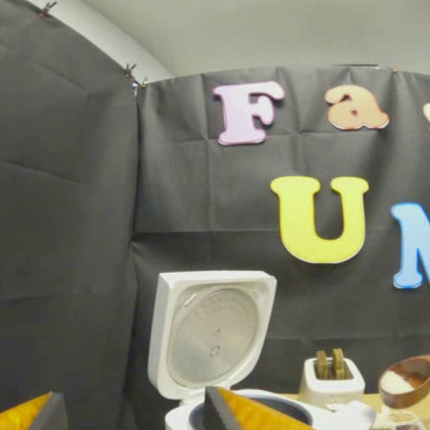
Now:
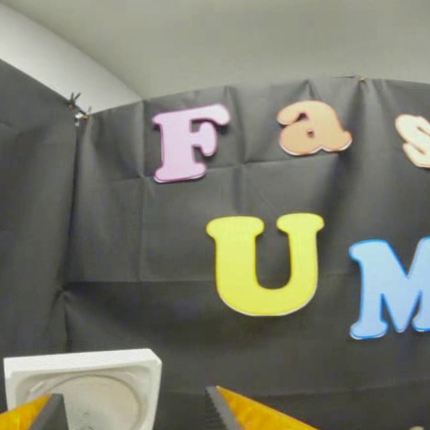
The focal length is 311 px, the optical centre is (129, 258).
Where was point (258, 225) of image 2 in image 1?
[315, 184]
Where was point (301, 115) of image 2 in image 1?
[345, 96]
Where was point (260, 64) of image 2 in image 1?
[290, 46]
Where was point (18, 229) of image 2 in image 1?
[93, 181]
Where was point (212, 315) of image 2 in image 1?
[275, 262]
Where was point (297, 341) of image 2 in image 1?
[349, 288]
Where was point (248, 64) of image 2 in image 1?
[279, 45]
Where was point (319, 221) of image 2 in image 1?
[365, 184]
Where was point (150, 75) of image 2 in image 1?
[188, 58]
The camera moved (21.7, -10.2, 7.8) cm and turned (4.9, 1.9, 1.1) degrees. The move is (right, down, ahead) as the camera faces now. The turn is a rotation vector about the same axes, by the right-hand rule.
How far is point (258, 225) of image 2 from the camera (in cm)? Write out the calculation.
In image 1: (315, 184)
Lens distortion: too large to triangulate
Estimated depth ≈ 88.8 cm
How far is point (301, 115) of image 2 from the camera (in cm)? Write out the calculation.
In image 1: (345, 96)
Lens distortion: too large to triangulate
Estimated depth ≈ 87.3 cm
